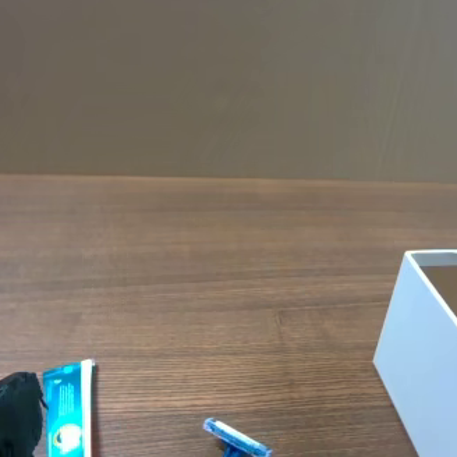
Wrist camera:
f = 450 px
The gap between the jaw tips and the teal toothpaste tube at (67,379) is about 24.7 centimetres.
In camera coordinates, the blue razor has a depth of 26.0 centimetres.
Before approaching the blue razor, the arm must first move 1.0 centimetres left and 15.1 centimetres down.
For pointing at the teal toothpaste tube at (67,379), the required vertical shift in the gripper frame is down.
